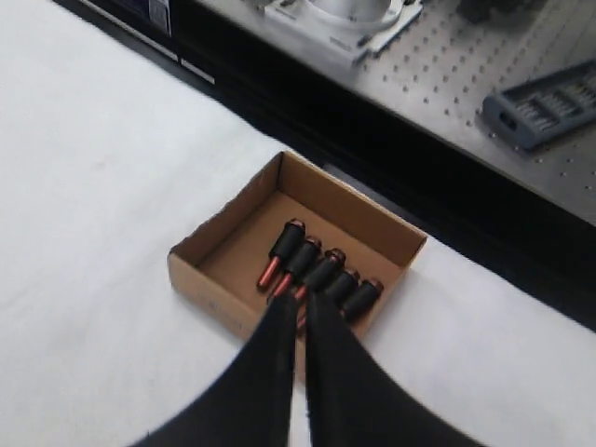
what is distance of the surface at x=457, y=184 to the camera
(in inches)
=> 18.3 in, roughly.
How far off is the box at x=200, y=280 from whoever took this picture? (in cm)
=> 32.4 cm or so.
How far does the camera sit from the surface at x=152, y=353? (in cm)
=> About 33.7 cm from the camera.
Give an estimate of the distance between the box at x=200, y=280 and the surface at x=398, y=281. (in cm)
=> Somewhere around 16.0 cm.
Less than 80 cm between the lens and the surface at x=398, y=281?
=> Yes.
